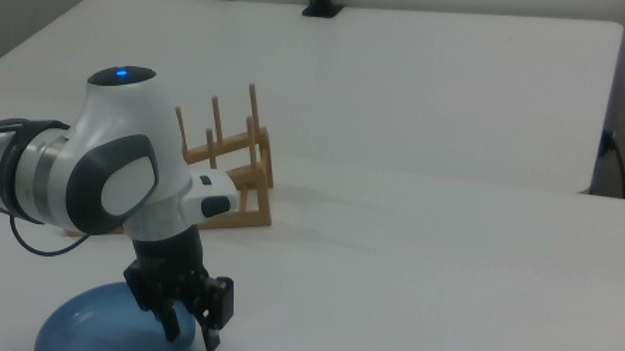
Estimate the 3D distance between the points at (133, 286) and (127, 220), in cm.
13.8
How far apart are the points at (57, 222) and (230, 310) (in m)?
0.256
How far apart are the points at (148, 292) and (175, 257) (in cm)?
12.9
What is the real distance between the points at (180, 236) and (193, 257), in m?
0.031
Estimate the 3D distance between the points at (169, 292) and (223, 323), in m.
0.072
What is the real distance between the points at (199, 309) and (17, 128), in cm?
29.0
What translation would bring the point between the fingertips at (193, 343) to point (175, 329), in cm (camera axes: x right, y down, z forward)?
-2.2, -1.4, 1.4
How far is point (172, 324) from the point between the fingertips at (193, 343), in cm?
3.4
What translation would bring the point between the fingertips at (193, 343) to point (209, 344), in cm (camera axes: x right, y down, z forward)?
1.8, -0.4, -3.2
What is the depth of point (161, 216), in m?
0.883
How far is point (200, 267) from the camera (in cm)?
94.5
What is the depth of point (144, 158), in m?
0.816
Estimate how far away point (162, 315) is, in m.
1.014
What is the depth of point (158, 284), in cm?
96.6
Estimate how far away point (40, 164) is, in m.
0.799
